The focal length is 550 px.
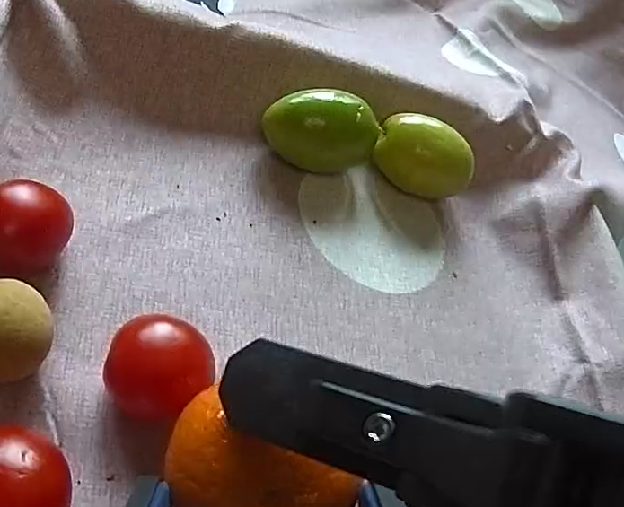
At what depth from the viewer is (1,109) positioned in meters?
0.16

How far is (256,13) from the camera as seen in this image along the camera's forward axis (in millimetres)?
280

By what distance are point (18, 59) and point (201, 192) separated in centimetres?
8.7

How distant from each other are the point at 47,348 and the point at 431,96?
7.76 inches

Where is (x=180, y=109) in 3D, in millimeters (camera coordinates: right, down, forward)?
(-50, -58, 208)

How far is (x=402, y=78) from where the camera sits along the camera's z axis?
0.790ft

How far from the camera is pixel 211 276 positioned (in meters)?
0.17

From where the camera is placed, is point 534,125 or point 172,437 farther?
point 534,125

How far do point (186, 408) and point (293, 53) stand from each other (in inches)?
6.27

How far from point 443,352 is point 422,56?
0.20 m

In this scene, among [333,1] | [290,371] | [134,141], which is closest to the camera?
[290,371]

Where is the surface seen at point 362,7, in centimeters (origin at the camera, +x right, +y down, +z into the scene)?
(3.4, -16.2, 33.5)

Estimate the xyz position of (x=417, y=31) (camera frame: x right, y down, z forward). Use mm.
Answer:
(72, -153, 351)

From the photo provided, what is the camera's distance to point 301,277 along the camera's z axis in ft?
0.63

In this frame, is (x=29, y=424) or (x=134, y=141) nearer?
(x=29, y=424)

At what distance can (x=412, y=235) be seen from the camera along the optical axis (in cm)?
22.9

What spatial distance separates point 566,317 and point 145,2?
21.9 centimetres

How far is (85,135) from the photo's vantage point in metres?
0.19

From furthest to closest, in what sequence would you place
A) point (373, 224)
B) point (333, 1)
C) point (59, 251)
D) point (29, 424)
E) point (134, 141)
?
point (333, 1)
point (373, 224)
point (134, 141)
point (59, 251)
point (29, 424)

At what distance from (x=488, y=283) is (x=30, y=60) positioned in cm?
20.5

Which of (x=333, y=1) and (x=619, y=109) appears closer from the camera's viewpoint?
(x=333, y=1)

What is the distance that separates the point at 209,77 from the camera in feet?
0.69

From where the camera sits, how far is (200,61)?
8.15 inches
